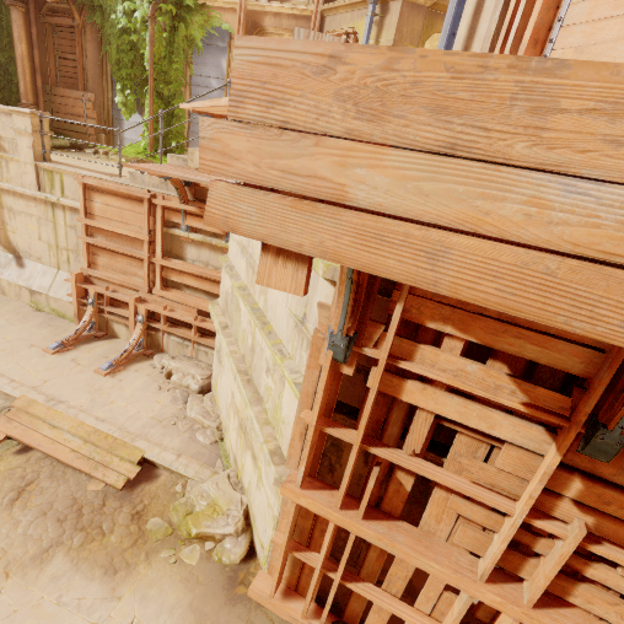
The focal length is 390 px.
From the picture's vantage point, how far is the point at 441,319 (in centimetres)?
267

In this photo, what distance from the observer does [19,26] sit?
39.8 feet

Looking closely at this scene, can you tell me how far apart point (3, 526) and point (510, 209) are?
6729 mm

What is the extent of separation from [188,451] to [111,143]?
487 inches

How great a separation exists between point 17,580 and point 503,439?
551 cm

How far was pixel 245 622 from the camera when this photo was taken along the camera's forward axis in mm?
4047

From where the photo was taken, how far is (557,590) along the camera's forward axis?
9.68ft

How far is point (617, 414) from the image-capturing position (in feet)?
7.60

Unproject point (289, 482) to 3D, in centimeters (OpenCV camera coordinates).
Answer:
(-22, 156, 352)

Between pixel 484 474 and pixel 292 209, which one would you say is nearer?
pixel 292 209

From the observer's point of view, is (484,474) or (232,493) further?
(232,493)

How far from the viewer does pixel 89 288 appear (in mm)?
8777

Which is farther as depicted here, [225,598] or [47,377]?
[47,377]

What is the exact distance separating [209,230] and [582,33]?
19.8 ft

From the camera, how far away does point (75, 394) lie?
7.03 metres

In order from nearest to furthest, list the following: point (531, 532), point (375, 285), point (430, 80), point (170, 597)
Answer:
point (430, 80) → point (375, 285) → point (531, 532) → point (170, 597)

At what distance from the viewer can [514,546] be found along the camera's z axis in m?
3.10

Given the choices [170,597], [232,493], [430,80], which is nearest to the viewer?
[430,80]

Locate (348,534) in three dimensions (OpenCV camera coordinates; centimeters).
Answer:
(35, 222, 385)

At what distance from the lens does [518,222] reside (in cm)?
109

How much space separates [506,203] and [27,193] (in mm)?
10961

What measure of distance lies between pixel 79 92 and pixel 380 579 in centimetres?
1640

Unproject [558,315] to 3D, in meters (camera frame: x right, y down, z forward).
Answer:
(0.66, 0.01, 1.12)
